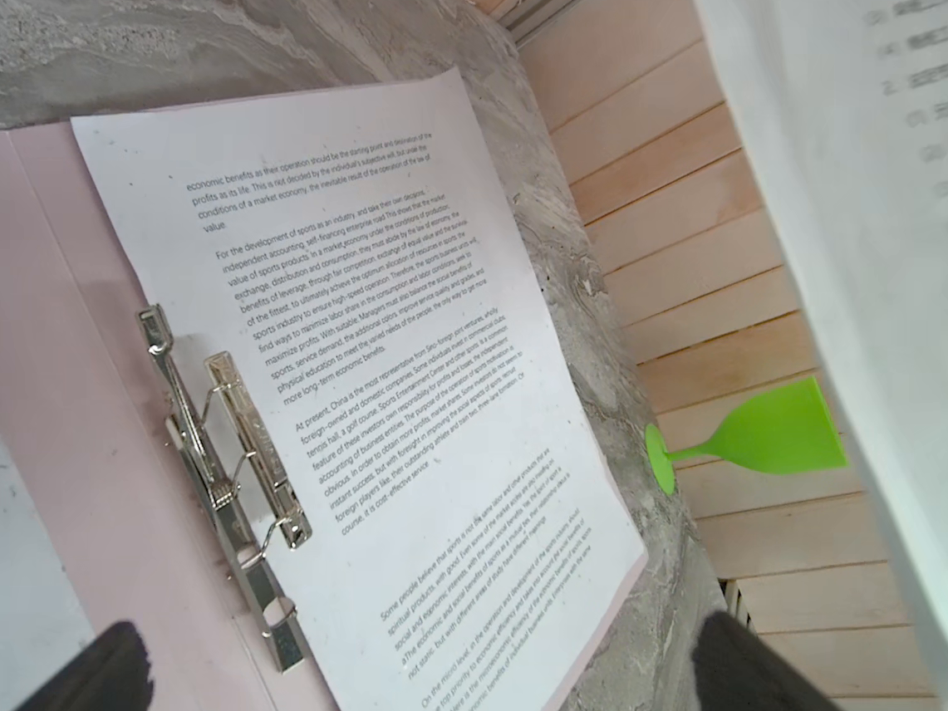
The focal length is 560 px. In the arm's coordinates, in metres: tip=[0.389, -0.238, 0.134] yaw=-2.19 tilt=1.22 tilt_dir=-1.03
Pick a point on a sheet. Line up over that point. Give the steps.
Sheet: at (316, 228)
Going straight down, the gripper lands at: (104, 682)
Offset right in the image: about 0.051 m
Offset up in the image: about 0.194 m
Image right, in the arm's axes = (cos(yaw), sin(yaw)) = (cos(-2.19), sin(-2.19)) = (-0.580, -0.814)
Image up, in the arm's axes = (-sin(yaw), cos(yaw)) = (0.814, -0.580)
Move = offset right * image right + offset up * image up = 0.051 * (-0.580, -0.814) + 0.194 * (0.814, -0.580) = (0.128, -0.154) m
Goal = tip + move = (0.389, -0.238) + (0.128, -0.154) = (0.517, -0.392) m
Distance to move = sqrt(0.128^2 + (-0.154)^2) = 0.200 m
Lined up before moving (within 0.02 m)? 0.200 >= 0.02, so no
